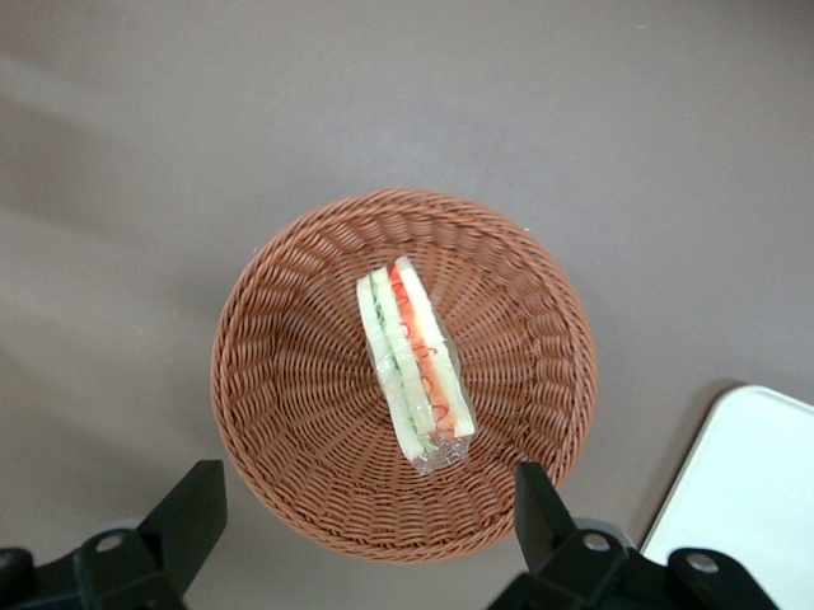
The side of the gripper that the tray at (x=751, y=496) is on is the right.
Relative to my fingers, the basket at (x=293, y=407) is on my left.
The approach-axis offset between the TCP and the basket is 250 millimetres.
The sandwich lies to the gripper's right.
In the tool frame, the up-or-down offset from the tool line to the tray is 155 millimetres down.
Along the tool axis, the sandwich sits beyond the tool tip by 157 millimetres.
